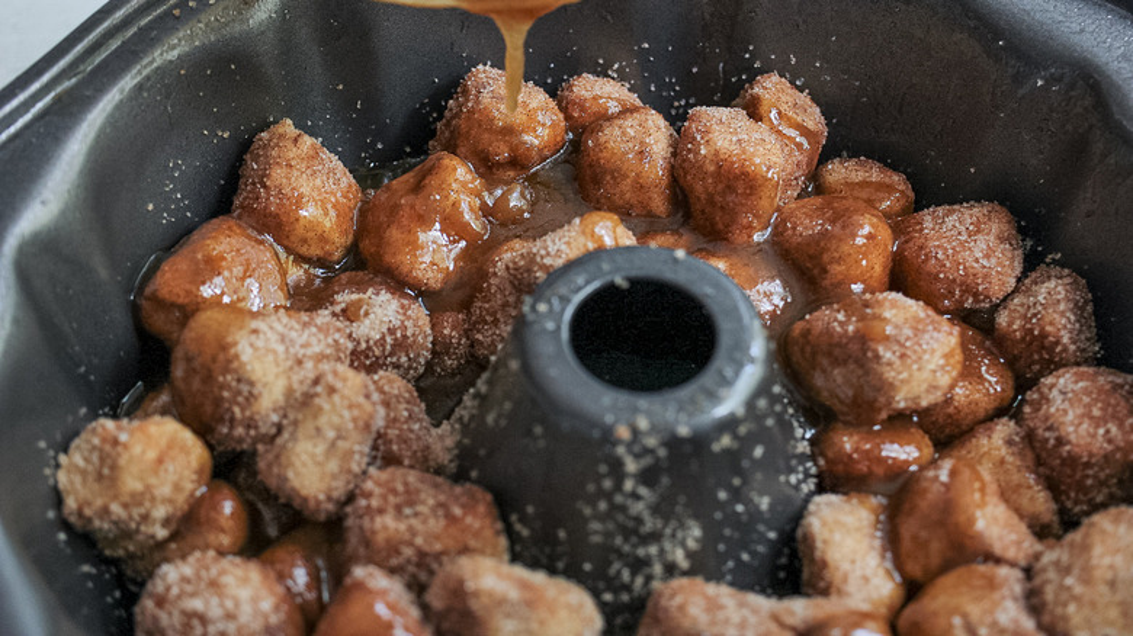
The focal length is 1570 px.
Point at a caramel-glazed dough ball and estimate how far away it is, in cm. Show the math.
Position in the image: (249, 369)
Endpoints: (177, 408), (339, 323)
Apparent size = √((339 - 177)² + (408 - 323)²) = 183 px
Real size ≈ 3.7 cm
Distance = focal length × real size / apparent size = 1570 × 3.7 / 183 = 31.7 cm
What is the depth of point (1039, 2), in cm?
35.5
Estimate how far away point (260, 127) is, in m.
0.375
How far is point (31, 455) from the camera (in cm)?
30.2
